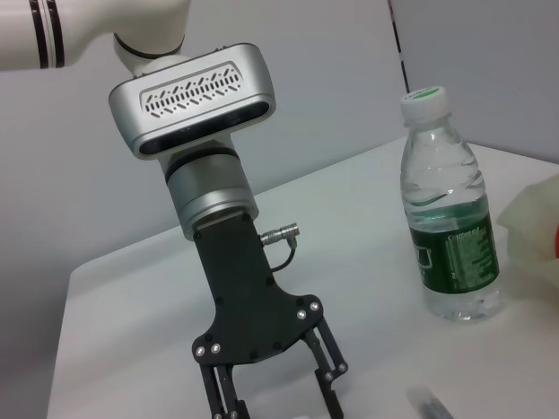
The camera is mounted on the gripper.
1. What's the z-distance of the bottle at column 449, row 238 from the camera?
0.392 m
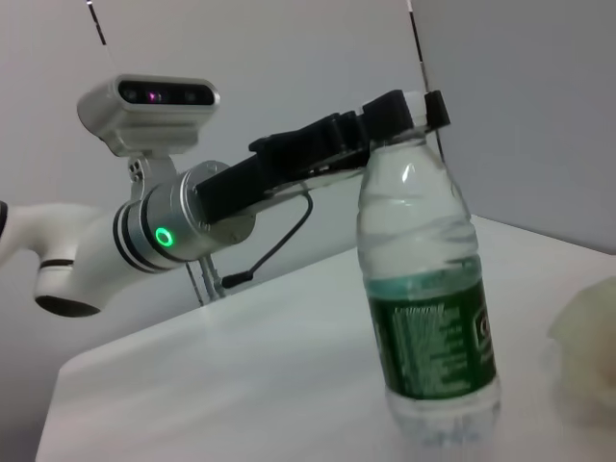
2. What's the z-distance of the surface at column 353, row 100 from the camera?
0.815 m
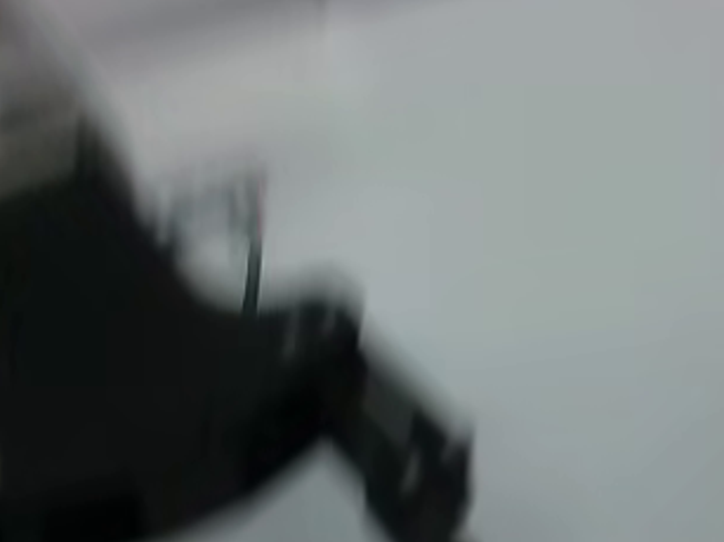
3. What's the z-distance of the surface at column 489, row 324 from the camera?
0.516 m
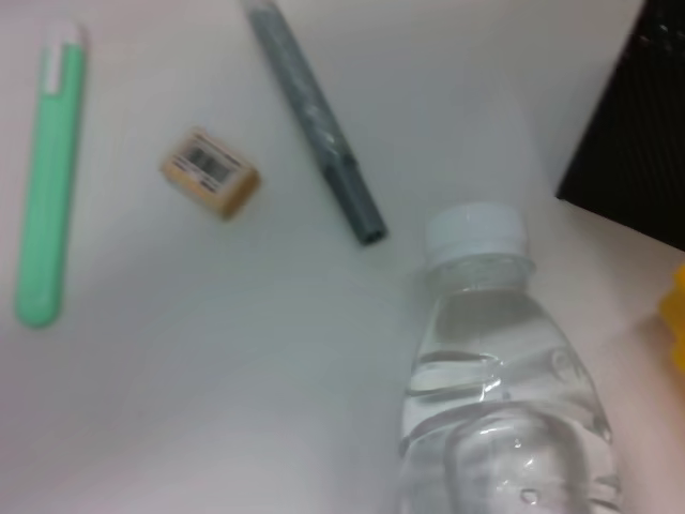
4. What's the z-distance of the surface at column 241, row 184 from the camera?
0.243 m
